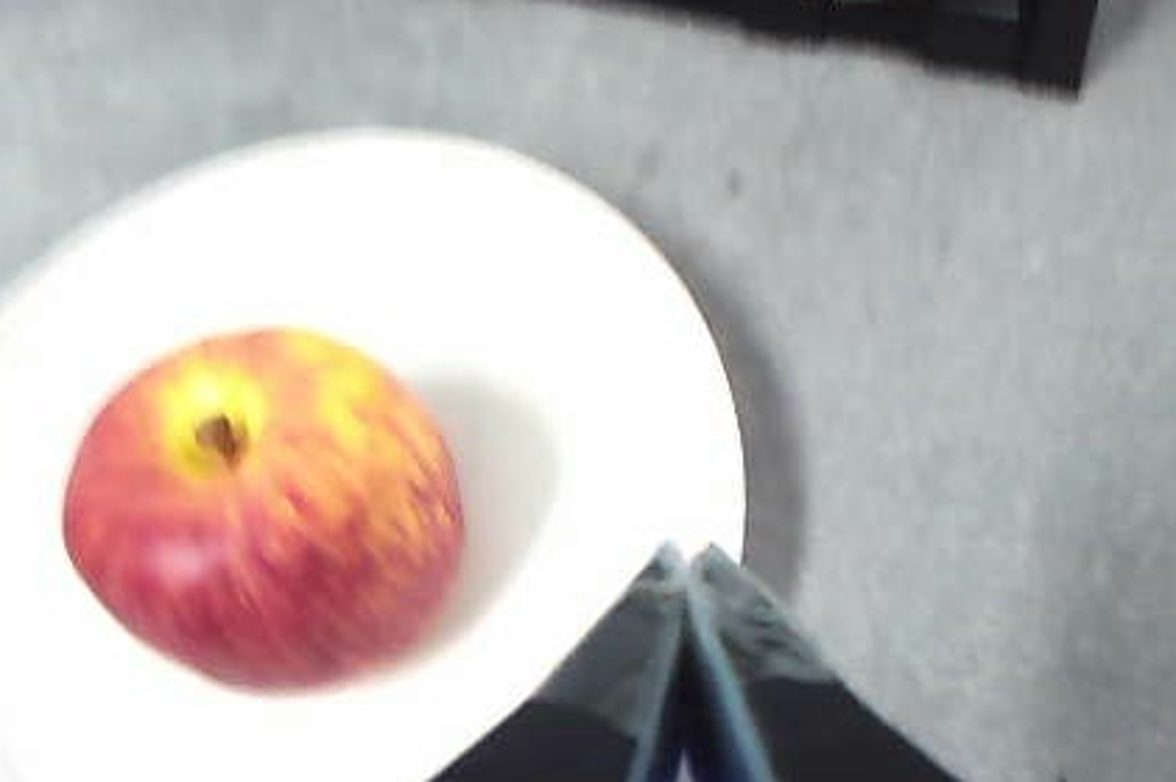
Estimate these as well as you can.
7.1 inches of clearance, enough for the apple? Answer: Yes.
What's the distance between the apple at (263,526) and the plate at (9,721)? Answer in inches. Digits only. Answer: 4.0
